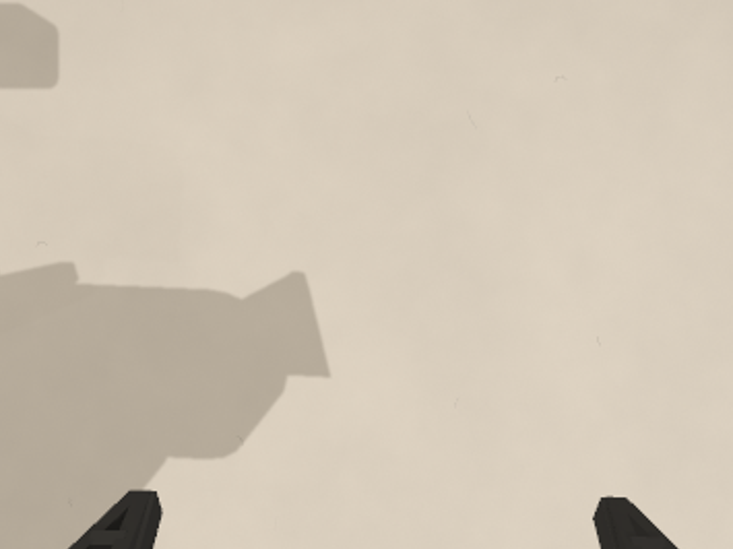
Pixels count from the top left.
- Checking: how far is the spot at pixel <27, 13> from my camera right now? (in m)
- 0.318 meters
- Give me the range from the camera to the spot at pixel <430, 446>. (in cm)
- 29.0 centimeters
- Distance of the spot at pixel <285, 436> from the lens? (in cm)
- 29.5 centimeters
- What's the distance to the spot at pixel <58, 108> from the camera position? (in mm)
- 314 millimeters
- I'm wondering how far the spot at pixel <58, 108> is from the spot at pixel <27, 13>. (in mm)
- 44 millimeters
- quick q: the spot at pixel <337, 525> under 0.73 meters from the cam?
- Yep
